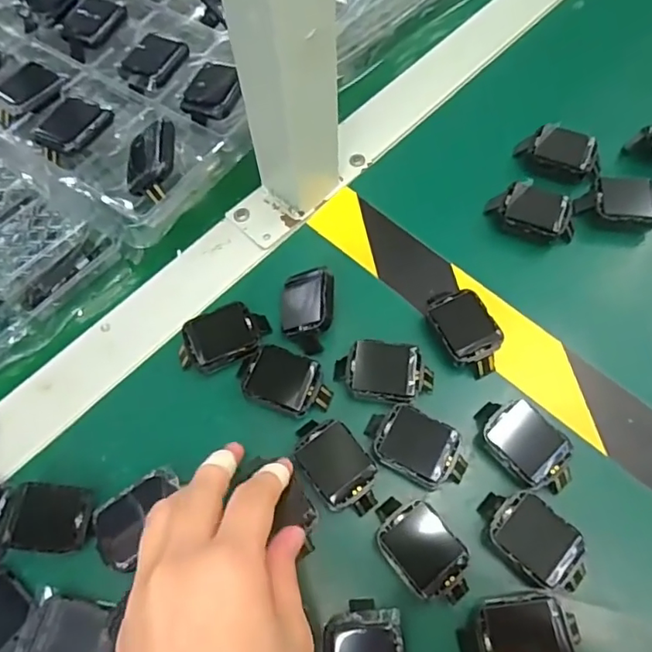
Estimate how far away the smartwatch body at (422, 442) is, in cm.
28.9
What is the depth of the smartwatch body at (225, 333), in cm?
31.5
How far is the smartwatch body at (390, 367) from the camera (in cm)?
30.6
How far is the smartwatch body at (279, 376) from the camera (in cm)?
30.5
